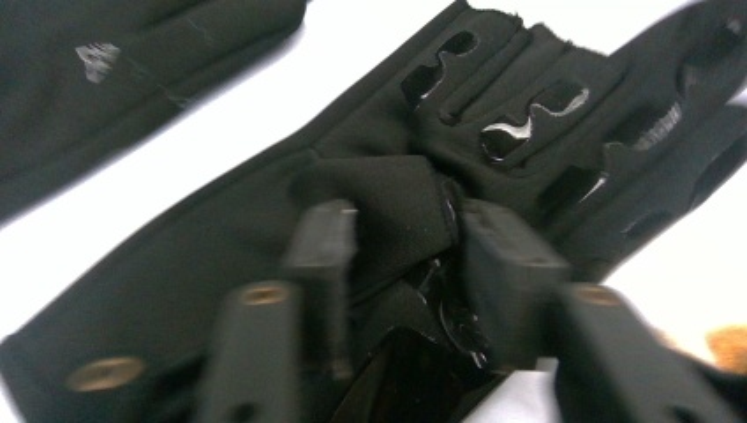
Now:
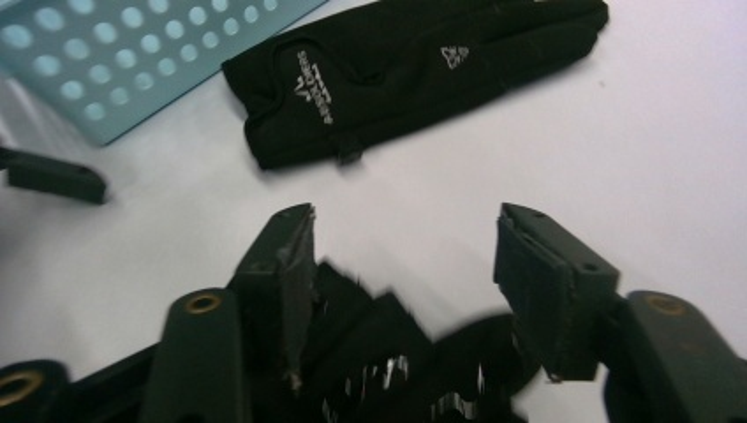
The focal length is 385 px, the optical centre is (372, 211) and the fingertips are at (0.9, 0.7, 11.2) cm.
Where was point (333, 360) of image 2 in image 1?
out of view
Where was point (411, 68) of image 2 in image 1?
[32, 91]
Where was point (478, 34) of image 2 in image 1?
[133, 17]
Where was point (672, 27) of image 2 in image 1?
out of view
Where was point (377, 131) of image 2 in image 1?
out of view
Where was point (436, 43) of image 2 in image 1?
[68, 41]
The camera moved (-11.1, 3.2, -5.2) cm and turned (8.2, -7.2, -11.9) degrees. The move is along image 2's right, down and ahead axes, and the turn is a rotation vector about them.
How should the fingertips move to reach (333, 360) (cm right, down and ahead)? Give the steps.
In image 1: out of view, so can't triangulate
Depth: about 12.8 cm
Right of the camera = (x - centre x) * depth / focal length = (333 - 372) * 12.8 / 385 = -1.3 cm
Down from the camera = (y - centre y) * depth / focal length = (360 - 211) * 12.8 / 385 = 5.0 cm
Offset = (right, down, depth) - fingertips = (-1.3, 5.0, 12.8) - (0.9, 0.7, 11.2) = (-2.2, 4.3, 1.6) cm
Between the fingers? no
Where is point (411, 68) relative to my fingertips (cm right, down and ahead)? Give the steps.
In image 1: (32, 91)
Lens distortion: small
Without the rotation = (32, 91) rotated by (-8.2, 7.2, 11.9) degrees = (143, 103)
Shift in x = 143 - 411 = -268 px
Pixels from centre = 143 - 372 = -229 px
Depth = (focal length * move right - pixels from centre * move ahead) / shift = (385 * (-11.1) - (-229) * (-5.2)) / (-268) = (-4273.5 - 1190.8) / (-268) = -5464.3 / (-268) = 20.4 cm
Right of the camera = (x - centre x) * depth / focal length = (411 - 372) * 20.4 / 385 = 2.1 cm
Down from the camera = (y - centre y) * depth / focal length = (68 - 211) * 20.4 / 385 = -7.6 cm
Offset = (right, down, depth) - fingertips = (2.1, -7.6, 20.4) - (0.9, 0.7, 11.2) = (1.2, -8.3, 9.2) cm
Between the fingers? no
